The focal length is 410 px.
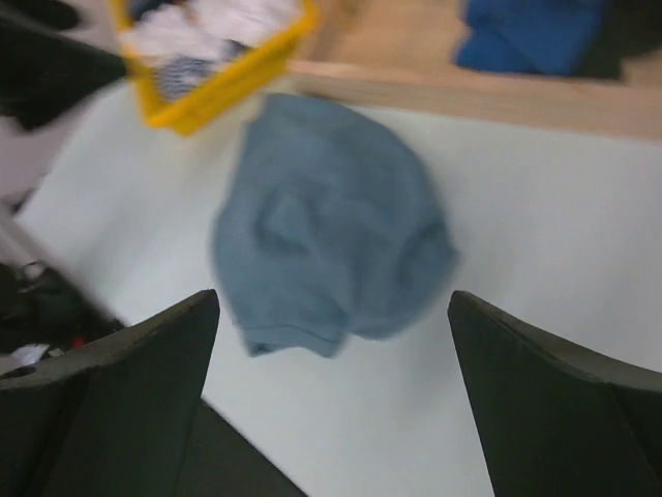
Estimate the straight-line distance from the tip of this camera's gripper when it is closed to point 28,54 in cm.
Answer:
23.8

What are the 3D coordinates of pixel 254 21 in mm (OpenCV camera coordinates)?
(-100, -286, 499)

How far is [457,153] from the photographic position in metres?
0.412

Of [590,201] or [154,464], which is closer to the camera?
[154,464]

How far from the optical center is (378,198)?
38.4 cm

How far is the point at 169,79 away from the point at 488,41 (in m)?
0.390

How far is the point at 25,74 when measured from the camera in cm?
23.8

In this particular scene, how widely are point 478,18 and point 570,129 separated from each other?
0.482 ft

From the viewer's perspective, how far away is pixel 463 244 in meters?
0.385

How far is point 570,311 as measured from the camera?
339 millimetres

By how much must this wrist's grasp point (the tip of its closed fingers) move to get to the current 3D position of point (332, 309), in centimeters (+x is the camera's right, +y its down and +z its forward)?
(-0.2, 3.7, 22.5)

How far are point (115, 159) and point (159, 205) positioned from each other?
0.130m

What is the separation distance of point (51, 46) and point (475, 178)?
1.151ft

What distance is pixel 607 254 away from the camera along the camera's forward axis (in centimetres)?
34.1

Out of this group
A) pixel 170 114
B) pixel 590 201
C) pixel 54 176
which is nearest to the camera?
pixel 590 201

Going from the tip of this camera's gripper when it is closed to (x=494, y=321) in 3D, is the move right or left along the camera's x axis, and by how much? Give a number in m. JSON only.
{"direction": "right", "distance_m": 0.044}

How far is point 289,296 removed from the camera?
0.387 m

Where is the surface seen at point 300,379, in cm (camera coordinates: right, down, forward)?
(-3.5, 12.8, 40.3)

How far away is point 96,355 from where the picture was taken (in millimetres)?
85

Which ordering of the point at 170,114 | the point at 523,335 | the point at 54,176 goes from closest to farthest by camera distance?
the point at 523,335, the point at 170,114, the point at 54,176

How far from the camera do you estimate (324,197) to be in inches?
15.25

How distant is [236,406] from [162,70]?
0.437 m

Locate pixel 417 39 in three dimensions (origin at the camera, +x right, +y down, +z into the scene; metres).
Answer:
(0.094, -0.242, 0.460)

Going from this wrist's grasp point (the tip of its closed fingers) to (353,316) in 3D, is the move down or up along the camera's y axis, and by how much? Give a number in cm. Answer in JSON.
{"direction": "down", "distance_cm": 3.9}

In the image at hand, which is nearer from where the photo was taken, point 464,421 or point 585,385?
point 585,385

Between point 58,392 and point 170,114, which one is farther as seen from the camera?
point 170,114

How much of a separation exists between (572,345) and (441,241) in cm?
27.3
